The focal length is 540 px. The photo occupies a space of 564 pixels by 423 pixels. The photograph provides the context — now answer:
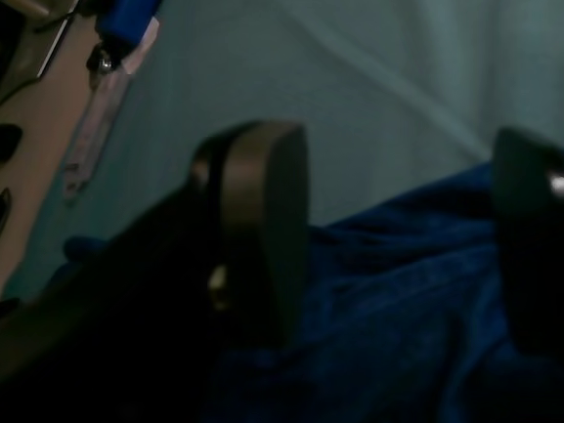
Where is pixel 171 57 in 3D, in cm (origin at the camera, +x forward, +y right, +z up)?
(52.9, -10.0, 14.6)

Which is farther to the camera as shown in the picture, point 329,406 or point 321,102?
point 321,102

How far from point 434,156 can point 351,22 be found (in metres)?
0.129

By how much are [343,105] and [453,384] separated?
18.8 centimetres

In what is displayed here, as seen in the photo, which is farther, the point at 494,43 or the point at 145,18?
the point at 145,18

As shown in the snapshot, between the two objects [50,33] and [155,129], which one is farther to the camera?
[50,33]

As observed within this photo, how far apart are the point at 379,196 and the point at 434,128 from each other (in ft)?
0.143

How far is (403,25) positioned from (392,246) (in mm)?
141

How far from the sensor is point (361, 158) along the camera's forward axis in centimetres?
28.2

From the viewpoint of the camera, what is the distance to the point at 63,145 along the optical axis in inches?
25.97

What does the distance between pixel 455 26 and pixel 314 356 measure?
6.93 inches

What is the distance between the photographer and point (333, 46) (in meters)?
0.335

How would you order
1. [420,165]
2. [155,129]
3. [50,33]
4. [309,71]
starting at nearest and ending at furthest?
[420,165] < [309,71] < [155,129] < [50,33]

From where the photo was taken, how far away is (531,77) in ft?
0.704

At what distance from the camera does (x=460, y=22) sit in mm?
257

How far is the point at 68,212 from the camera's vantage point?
1.869ft

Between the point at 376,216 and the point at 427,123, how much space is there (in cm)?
5.5

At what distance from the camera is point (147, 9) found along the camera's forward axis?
2.042 ft

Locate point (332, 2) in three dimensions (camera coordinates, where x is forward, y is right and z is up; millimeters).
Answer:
(352, 34, 140)

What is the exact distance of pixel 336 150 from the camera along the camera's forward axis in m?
0.300

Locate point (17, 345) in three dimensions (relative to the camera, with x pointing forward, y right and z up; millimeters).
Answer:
(66, -28, -14)

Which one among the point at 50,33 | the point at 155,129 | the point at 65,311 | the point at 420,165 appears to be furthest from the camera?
the point at 50,33

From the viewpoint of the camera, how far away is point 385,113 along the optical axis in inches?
10.97
